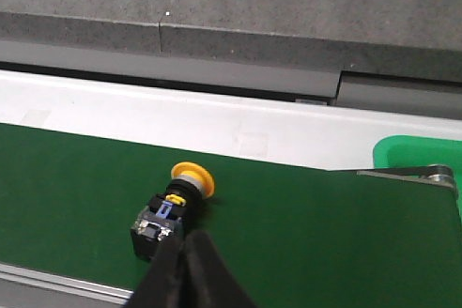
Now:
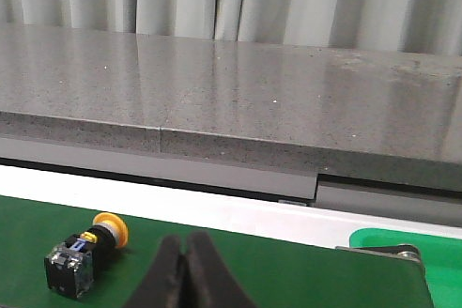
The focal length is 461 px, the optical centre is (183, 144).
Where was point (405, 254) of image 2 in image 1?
[437, 177]
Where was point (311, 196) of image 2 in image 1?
[332, 94]
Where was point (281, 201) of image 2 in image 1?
[298, 100]
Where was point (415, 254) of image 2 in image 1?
[448, 176]
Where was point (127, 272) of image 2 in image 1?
[124, 216]
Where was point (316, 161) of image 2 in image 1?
[341, 57]
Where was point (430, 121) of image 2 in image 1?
out of view
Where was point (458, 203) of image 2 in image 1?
out of view
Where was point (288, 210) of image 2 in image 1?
[306, 112]
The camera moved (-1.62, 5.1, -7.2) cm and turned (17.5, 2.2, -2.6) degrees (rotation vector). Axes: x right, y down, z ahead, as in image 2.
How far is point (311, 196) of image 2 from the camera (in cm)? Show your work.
Match in image 1: (332, 94)
Lens distortion: small
With the camera's turn undone = (332, 94) rotated by (-17.5, -2.2, 2.6) degrees = (314, 242)
Disparity in y = 242 − 196 = 46 px
Pixels from centre = 242 − 144 = 98 px
Depth = (focal length × move down − pixels from centre × move ahead) ÷ disparity = (461 × 5.1 − 98 × (-7.2)) ÷ 46 = (2351.1 − (-705.6)) ÷ 46 = 3056.7 ÷ 46 = 66.5 cm
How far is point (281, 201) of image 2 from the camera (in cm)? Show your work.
Match in image 1: (298, 100)
Lens distortion: small
With the camera's turn undone = (298, 100) rotated by (-17.5, -2.2, 2.6) degrees = (280, 247)
Disparity in y = 247 − 201 = 46 px
Pixels from centre = 247 − 144 = 103 px
Depth = (focal length × move down − pixels from centre × move ahead) ÷ disparity = (461 × 5.1 − 103 × (-7.2)) ÷ 46 = (2351.1 − (-741.6)) ÷ 46 = 3092.7 ÷ 46 = 67.2 cm
